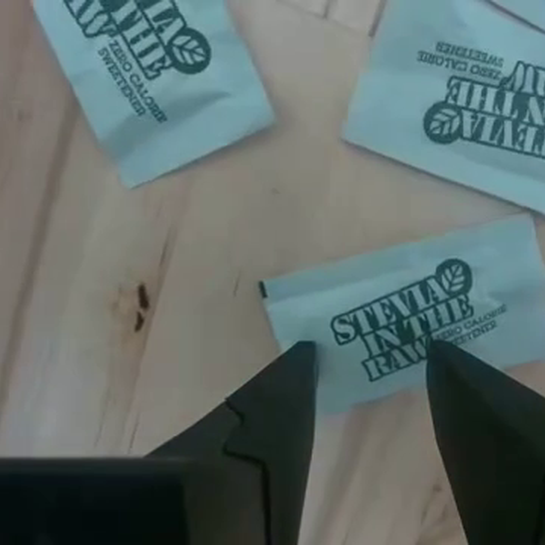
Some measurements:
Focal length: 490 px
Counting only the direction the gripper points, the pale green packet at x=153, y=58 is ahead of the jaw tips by 0.01 m.
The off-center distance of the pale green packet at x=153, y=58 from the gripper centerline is 0.04 m to the left.
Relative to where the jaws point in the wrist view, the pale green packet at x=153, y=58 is 0.06 m up.
